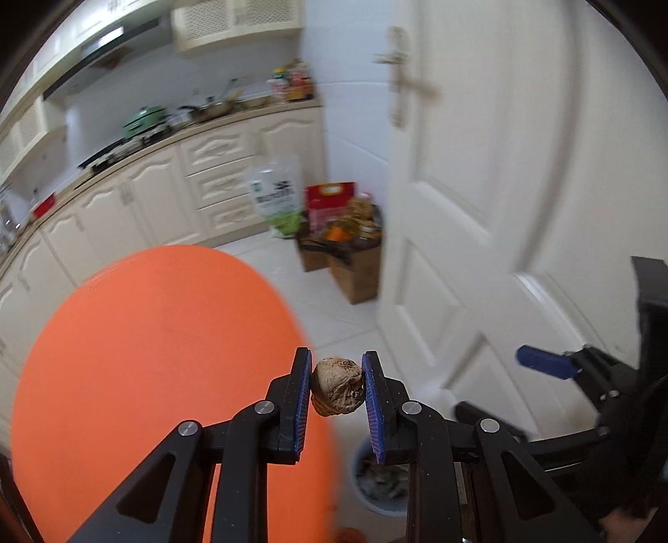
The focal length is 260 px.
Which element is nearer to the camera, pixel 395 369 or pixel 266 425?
pixel 266 425

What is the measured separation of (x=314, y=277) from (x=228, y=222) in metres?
0.696

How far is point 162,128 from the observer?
1.181 metres

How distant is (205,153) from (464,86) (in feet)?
4.520

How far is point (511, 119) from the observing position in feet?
0.799

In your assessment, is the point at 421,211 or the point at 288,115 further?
the point at 288,115

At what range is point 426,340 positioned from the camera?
2.394 ft

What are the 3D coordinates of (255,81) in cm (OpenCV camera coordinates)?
(-55.2, -148.8, 141.1)

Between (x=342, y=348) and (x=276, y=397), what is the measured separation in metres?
1.025

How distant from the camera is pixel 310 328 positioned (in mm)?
1168

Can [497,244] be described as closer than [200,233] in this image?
Yes

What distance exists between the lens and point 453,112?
0.348 m

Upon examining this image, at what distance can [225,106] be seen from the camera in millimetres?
1220

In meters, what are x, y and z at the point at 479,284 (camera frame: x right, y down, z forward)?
(0.271, -0.013, 0.446)

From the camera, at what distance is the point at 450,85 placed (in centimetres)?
31.6

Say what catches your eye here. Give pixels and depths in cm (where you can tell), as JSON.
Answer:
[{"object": "round orange bench", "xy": [159, 376]}, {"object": "lumpy brown wad", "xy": [337, 392], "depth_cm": 10.0}]

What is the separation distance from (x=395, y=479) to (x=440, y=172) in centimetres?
84.0

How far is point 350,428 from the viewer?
855mm
